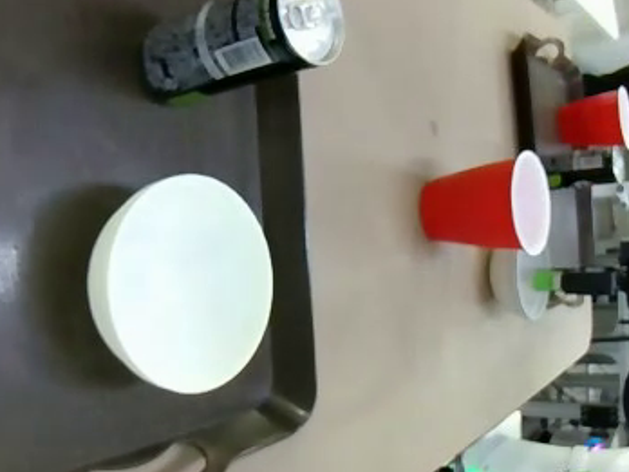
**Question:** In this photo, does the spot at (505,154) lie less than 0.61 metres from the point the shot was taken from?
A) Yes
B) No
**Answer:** B

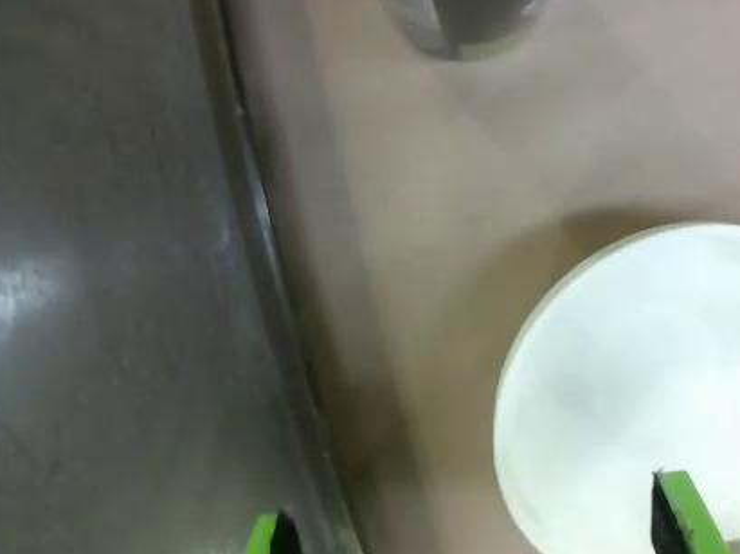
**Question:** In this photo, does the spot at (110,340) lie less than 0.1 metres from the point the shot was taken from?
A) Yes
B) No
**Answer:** B

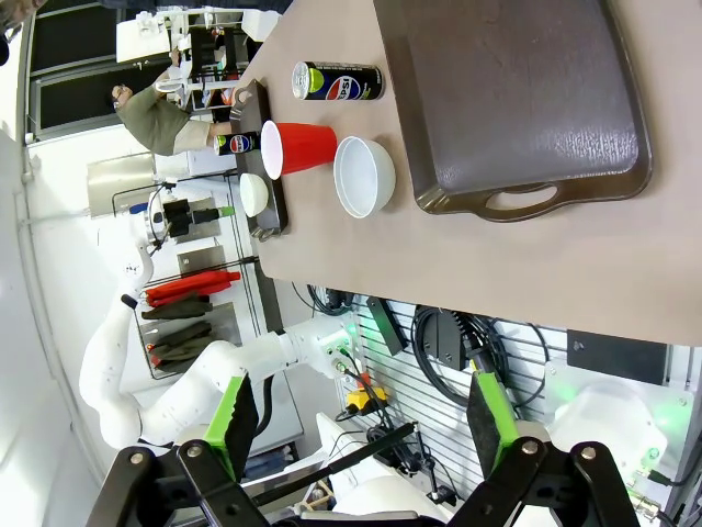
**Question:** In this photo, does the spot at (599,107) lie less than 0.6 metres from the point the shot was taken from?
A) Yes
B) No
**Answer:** A

